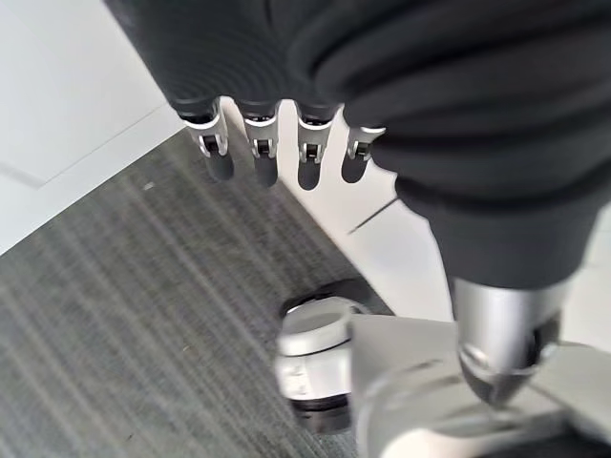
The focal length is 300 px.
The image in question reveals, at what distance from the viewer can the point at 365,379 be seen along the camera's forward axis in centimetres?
18.5

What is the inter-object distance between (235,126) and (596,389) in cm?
69.5

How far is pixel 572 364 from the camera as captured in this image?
11.7 cm

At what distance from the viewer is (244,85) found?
0.261 feet

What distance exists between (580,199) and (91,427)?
0.78m

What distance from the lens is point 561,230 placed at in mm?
61

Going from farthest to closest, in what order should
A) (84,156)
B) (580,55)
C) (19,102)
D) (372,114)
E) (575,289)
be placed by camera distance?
1. (84,156)
2. (19,102)
3. (575,289)
4. (372,114)
5. (580,55)

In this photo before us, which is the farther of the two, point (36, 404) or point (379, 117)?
point (36, 404)

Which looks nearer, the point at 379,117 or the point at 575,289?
the point at 379,117

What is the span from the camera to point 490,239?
6.7cm

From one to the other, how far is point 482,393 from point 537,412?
0.82 inches

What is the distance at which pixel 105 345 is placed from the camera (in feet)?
1.92

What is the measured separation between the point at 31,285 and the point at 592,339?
870 mm

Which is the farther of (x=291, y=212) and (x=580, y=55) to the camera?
(x=291, y=212)

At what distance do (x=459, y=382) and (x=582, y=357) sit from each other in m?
0.05

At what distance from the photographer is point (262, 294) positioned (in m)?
0.61

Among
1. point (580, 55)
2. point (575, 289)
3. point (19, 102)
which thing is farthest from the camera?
point (19, 102)

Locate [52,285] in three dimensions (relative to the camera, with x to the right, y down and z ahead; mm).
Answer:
(-519, 82, 594)

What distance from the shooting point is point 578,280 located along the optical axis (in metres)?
0.23

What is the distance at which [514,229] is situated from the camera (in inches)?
2.47

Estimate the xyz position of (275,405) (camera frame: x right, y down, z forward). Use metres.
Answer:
(-0.073, 0.314, 0.585)

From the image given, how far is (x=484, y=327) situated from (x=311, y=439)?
2.024 feet

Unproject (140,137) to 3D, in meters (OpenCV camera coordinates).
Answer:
(-0.344, -0.215, 0.598)
